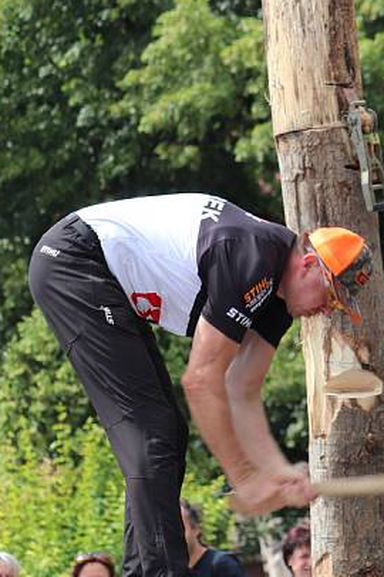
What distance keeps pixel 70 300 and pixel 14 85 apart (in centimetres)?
2503

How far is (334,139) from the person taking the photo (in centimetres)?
1232

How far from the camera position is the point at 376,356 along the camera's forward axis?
41.2 feet

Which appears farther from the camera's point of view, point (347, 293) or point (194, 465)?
point (194, 465)

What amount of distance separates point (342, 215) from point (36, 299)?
3.02 meters

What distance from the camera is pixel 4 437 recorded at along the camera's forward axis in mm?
31595

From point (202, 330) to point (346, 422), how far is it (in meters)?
3.88

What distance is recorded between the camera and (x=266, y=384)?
2858cm

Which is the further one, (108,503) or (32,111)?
(32,111)

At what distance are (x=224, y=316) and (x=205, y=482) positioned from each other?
21.3 metres

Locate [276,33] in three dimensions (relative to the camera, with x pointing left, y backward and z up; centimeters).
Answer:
(-35, -1245, 106)

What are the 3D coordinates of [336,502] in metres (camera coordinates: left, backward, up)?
(-0.59, -12.25, -0.88)

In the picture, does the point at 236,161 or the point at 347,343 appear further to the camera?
the point at 236,161

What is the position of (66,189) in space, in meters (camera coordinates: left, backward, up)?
(1.41, -33.39, 1.10)

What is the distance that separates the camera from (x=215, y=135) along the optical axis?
106 feet

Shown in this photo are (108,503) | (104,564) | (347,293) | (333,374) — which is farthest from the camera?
(108,503)

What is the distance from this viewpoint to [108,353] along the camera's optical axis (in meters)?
9.08

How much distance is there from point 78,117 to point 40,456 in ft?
13.7

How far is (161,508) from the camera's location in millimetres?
8922

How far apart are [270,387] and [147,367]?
64.3 ft

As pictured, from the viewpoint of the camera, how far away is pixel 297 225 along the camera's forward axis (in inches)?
489

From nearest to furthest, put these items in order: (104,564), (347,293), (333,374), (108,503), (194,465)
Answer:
(347,293) < (333,374) < (104,564) < (108,503) < (194,465)

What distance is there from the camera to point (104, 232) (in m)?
9.19
